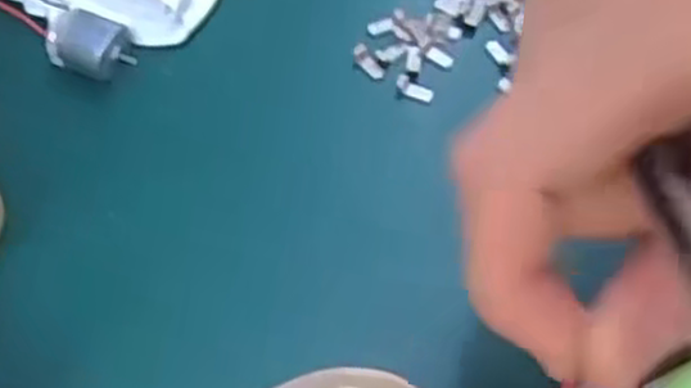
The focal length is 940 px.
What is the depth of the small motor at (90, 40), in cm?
30.2
